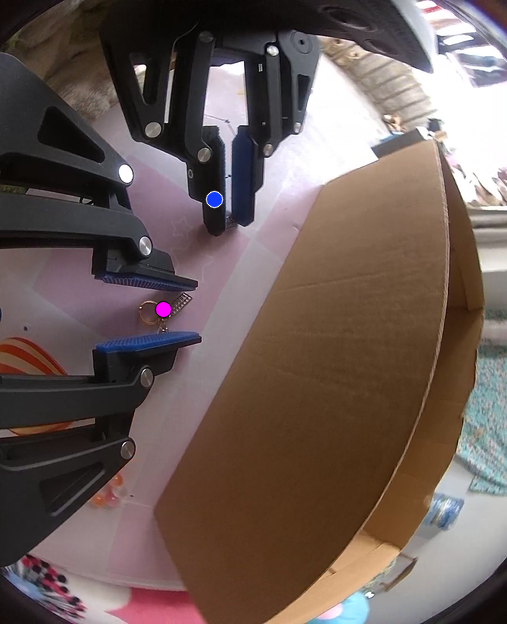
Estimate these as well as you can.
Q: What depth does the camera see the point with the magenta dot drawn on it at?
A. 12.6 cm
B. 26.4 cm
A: A
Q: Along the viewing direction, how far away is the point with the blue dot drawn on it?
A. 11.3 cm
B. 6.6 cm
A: A
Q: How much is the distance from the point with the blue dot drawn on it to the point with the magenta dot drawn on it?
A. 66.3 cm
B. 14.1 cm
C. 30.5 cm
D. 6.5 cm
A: D
